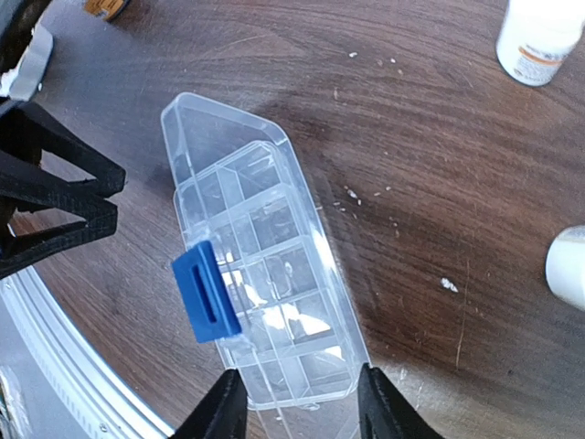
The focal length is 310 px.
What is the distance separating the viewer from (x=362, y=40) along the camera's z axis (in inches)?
5.73

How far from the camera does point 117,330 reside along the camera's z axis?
20.6cm

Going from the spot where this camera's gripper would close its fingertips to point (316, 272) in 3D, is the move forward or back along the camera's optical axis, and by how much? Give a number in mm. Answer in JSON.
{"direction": "forward", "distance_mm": 49}

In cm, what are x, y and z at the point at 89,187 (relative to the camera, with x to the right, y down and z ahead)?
(-12.1, -1.7, 15.2)

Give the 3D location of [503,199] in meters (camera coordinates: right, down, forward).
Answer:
(0.092, -0.008, 0.118)

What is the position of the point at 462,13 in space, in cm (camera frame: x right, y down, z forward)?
(8.9, -10.9, 12.5)

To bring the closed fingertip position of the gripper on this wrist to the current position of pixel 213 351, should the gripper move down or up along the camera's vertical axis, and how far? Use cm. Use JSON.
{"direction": "down", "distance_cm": 2.6}

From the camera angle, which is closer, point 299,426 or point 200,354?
point 299,426

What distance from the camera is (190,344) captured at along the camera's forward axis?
177 mm

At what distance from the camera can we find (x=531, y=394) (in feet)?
0.341

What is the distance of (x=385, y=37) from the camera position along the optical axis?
0.141m

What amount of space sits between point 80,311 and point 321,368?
23.0cm

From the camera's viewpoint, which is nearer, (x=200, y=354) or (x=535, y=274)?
(x=535, y=274)

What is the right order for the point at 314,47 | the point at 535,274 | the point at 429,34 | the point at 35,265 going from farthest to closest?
1. the point at 35,265
2. the point at 314,47
3. the point at 429,34
4. the point at 535,274

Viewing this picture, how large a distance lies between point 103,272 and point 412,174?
23.1cm

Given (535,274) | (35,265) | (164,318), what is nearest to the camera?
(535,274)

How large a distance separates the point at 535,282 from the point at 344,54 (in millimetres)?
148

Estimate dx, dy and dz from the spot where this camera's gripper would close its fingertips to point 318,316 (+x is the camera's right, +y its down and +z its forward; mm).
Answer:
(8, -9, 47)

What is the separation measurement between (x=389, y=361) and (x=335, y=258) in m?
0.058

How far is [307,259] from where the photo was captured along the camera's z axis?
0.469 ft

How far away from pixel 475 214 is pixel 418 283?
0.041 m

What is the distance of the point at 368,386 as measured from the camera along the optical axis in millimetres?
77

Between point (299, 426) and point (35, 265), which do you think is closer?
point (299, 426)

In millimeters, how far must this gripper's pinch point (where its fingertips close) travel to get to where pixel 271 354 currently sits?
54

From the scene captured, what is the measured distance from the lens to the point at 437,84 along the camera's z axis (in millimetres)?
131

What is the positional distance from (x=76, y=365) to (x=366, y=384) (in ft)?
0.996

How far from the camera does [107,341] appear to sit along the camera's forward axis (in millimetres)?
211
